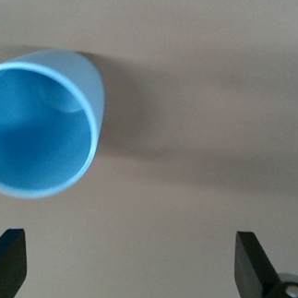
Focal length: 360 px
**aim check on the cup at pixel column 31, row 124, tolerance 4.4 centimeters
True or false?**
False.

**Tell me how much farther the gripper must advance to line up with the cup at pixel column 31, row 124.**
10.8 centimeters.

